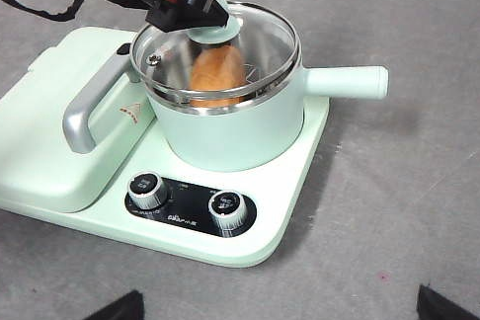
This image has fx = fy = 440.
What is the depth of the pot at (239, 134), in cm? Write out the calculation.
Physical span ~ 15.2 cm
Opposite edges: (230, 3), (293, 142)
Apparent span = sqrt((293 - 230)**2 + (142 - 3)**2) = 153 px
Distance from the camera = focal length * physical span / apparent span = 440 * 15.2 / 153 = 43.7 cm
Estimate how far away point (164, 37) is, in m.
0.436
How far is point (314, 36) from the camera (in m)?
0.673
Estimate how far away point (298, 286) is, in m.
0.428
